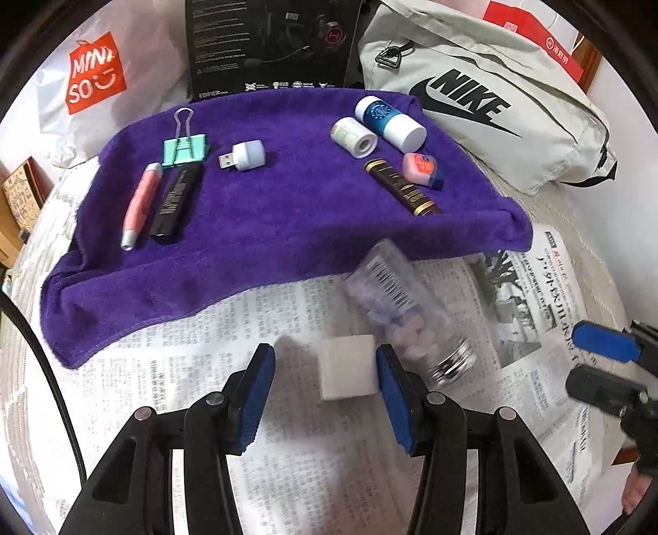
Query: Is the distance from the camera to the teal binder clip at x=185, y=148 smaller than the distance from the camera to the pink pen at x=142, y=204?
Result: Nope
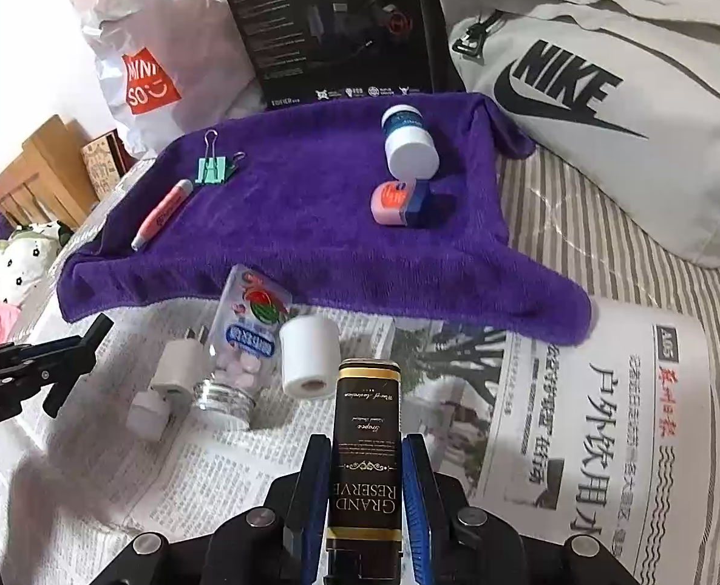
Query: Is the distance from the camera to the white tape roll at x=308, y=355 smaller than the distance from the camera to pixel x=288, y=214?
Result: Yep
